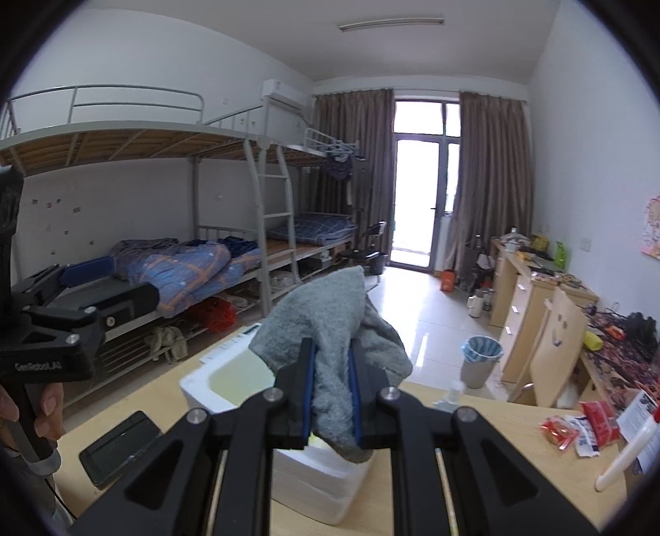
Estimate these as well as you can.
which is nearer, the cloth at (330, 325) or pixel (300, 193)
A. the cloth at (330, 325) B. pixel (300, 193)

A

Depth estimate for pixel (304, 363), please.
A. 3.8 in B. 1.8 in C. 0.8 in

A

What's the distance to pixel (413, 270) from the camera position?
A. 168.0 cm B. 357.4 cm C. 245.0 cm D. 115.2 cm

B

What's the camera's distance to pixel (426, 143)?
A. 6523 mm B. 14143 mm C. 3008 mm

C

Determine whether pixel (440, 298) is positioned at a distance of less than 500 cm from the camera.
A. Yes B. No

A

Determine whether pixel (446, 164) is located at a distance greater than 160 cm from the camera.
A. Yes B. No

A

